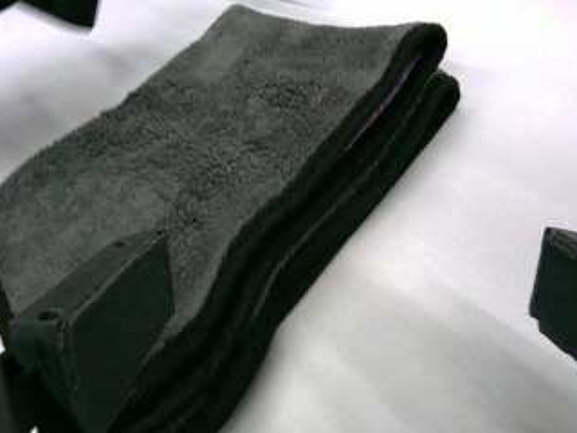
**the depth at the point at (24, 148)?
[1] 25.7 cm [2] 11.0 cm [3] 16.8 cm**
[1]

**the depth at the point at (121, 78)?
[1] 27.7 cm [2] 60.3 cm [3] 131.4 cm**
[1]

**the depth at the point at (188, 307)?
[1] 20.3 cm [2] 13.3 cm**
[2]

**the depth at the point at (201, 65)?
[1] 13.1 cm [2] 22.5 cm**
[2]

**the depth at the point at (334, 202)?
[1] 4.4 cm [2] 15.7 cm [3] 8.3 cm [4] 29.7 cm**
[2]

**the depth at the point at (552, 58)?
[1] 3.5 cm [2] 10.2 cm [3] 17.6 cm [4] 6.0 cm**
[3]

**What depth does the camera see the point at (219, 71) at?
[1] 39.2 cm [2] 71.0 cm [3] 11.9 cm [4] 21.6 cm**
[4]

